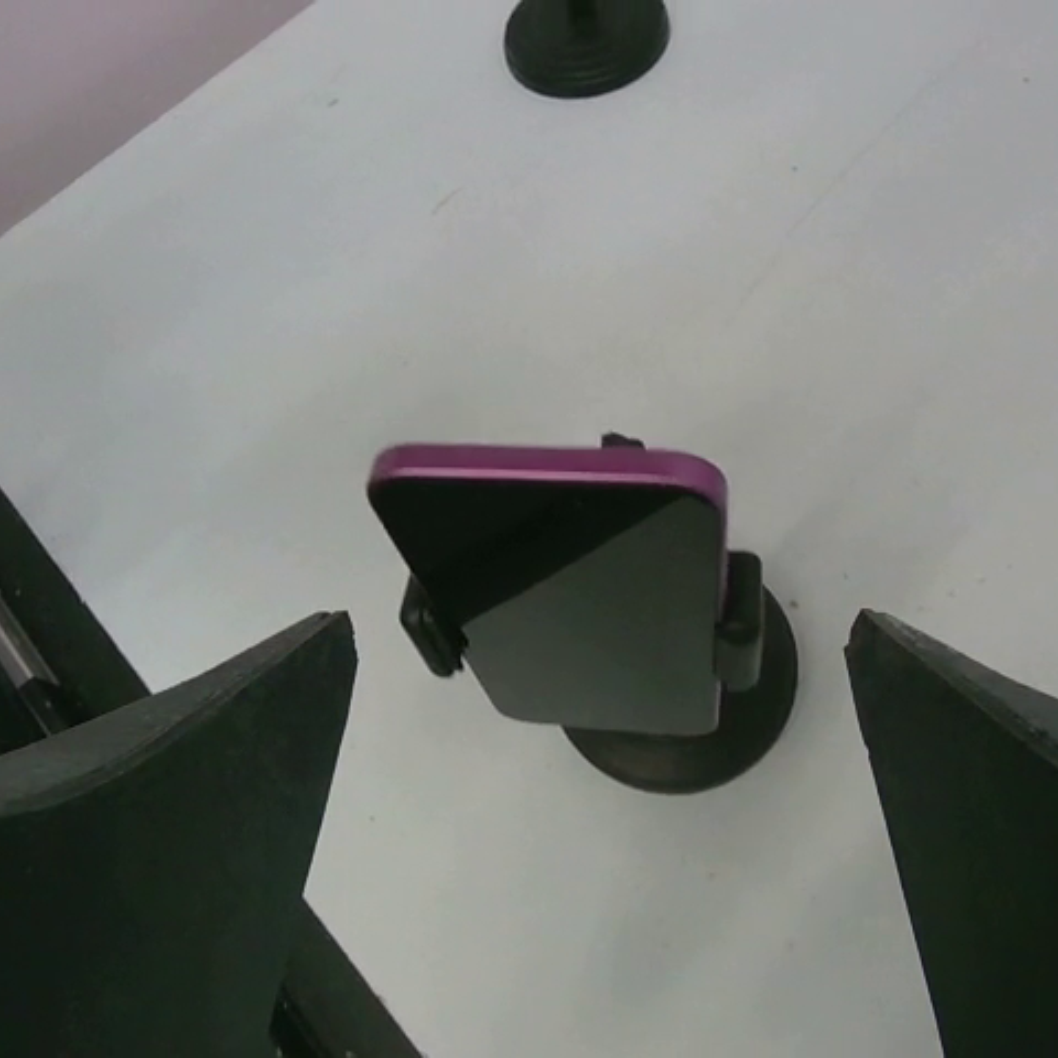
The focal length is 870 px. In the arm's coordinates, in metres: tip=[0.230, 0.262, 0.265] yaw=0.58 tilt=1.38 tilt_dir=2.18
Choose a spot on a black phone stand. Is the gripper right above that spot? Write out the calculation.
Black phone stand: at (754, 651)
Where the gripper would land: (700, 845)
Offset right in the picture ≈ 0.028 m
Offset up in the picture ≈ 0.019 m
Picture right, in the arm's axes = (cos(yaw), sin(yaw)) = (cos(0.58), sin(0.58)) = (0.836, 0.548)
Picture up, in the arm's axes = (-sin(yaw), cos(yaw)) = (-0.548, 0.836)
Move = offset right × picture right + offset up × picture up = 0.028 × (0.836, 0.548) + 0.019 × (-0.548, 0.836) = (0.013, 0.031) m
Target = tip + move = (0.230, 0.262) + (0.013, 0.031) = (0.243, 0.293) m
Distance to move = √(0.013² + 0.031²) = 0.034 m
Lined up (within 0.02 m)? 0.034 ≥ 0.02, so no
